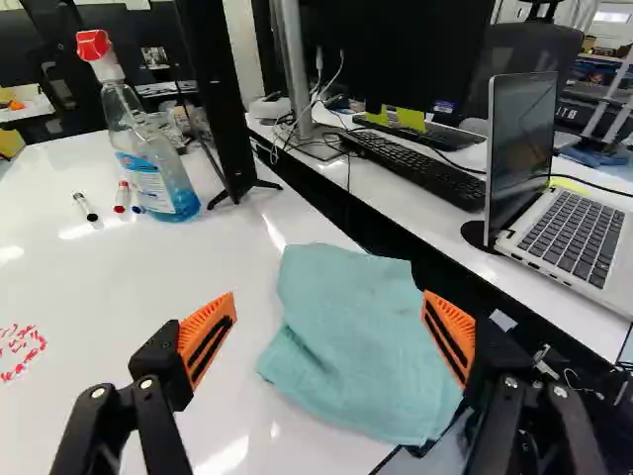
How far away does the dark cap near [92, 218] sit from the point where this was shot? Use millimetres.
The depth is 421 millimetres.
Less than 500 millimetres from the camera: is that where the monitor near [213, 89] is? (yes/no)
Yes.
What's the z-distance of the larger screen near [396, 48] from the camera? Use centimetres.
The camera is 46.2 centimetres from the larger screen near [396, 48].
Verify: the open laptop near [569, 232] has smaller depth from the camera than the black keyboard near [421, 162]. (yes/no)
Yes.
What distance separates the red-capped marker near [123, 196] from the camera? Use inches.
Somewhere near 18.6 inches.
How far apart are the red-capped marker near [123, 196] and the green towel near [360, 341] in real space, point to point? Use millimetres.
They're about 541 millimetres apart.
